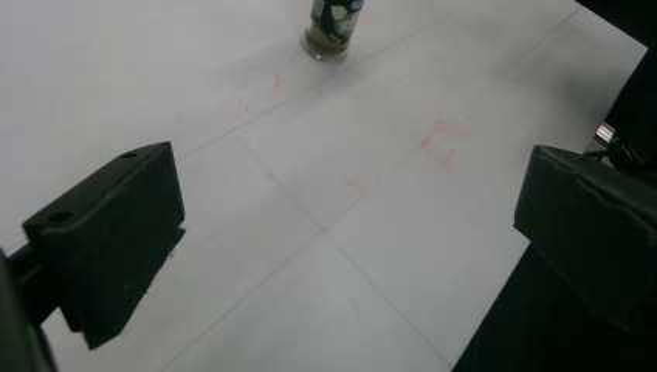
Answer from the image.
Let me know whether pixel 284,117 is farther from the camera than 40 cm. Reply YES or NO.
NO
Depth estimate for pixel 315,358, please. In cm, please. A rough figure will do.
17 cm
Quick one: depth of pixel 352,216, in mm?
219 mm
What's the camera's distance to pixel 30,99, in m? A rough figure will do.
0.20 m
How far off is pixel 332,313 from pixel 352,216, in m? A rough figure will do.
0.06 m
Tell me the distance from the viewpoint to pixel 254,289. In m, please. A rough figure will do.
0.18 m
